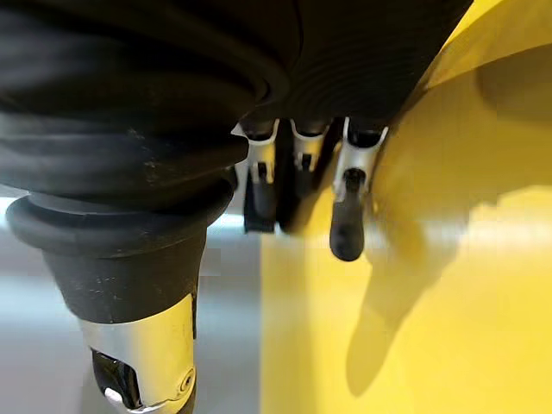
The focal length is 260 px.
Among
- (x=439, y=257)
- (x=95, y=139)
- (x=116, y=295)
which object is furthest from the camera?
(x=439, y=257)

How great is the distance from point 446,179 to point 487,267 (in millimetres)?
32

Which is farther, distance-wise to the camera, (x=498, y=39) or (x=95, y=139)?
(x=498, y=39)

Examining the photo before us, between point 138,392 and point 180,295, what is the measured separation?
3.8 centimetres

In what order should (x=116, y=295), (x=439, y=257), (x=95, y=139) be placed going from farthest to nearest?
(x=439, y=257) → (x=116, y=295) → (x=95, y=139)

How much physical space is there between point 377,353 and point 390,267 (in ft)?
0.135

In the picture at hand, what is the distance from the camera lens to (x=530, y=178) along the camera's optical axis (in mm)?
67

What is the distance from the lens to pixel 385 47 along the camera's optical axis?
6.5 cm

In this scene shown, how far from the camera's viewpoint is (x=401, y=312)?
107mm

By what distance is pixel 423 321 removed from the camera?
97 millimetres

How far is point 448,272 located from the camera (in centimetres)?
8.8

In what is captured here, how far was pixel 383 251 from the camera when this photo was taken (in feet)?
0.391

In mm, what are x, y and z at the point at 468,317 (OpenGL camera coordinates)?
(61, -31, -80)

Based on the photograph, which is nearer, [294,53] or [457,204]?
[294,53]

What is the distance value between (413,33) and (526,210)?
5.4 centimetres

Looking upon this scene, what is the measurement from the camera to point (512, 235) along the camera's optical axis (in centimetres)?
7.0

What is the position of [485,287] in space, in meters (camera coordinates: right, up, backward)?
(0.063, -0.020, -0.076)

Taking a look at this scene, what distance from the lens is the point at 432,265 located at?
0.309ft

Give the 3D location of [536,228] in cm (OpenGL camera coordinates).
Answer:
(6.8, -0.3, -6.5)

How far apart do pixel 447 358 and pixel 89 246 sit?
11.0 cm

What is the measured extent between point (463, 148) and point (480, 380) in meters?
0.071

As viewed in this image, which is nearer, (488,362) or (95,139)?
(95,139)

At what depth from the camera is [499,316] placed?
0.236 ft
